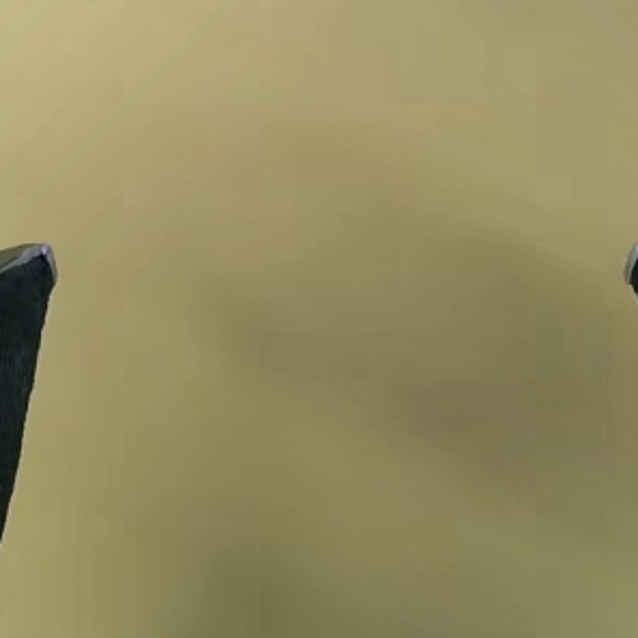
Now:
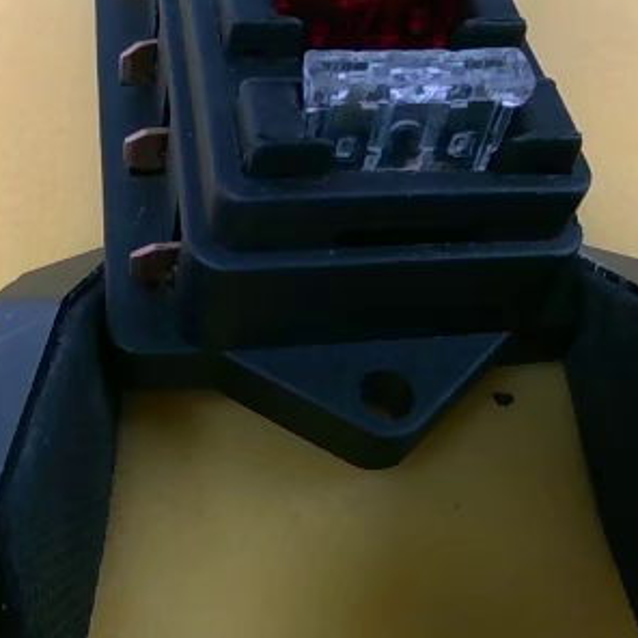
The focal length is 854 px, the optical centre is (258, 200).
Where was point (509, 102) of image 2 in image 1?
out of view
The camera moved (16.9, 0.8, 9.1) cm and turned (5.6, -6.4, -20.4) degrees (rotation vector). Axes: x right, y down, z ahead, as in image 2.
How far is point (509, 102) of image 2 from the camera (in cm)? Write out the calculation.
In image 1: out of view, so can't triangulate
Estimated depth ~ 7.7 cm
